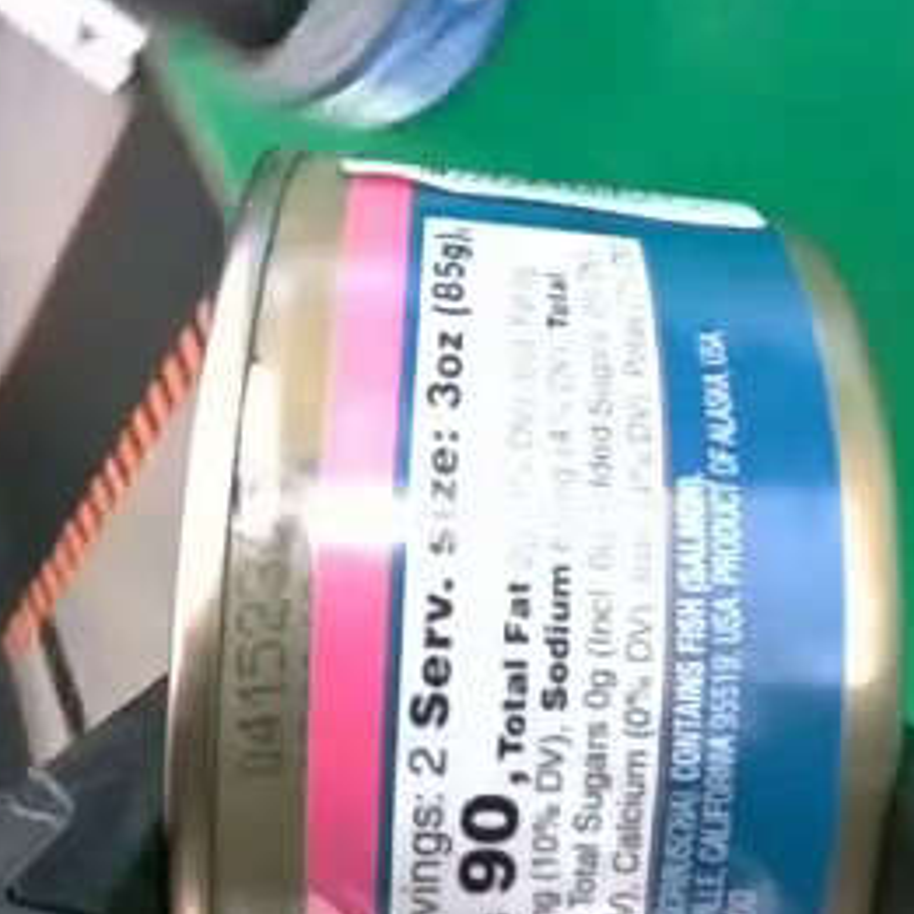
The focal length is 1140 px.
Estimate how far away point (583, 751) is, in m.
0.072
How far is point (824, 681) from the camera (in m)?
0.074
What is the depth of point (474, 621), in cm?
7.2
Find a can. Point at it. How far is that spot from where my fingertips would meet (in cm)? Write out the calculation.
Where the fingertips would meet: at (494, 684), depth ≈ 10.9 cm
Can: at (537, 681), depth ≈ 7.2 cm
Forward = object depth - fingertip depth = 7.2 - 10.9 = -3.7 cm
Right of the fingertips ≈ -0.1 cm
Down from the fingertips ≈ -0.7 cm
Straight-line distance = √(forward² + right² + down²) = √((-3.7)² + (-0.1)² + (-0.7)²) = 3.8 cm
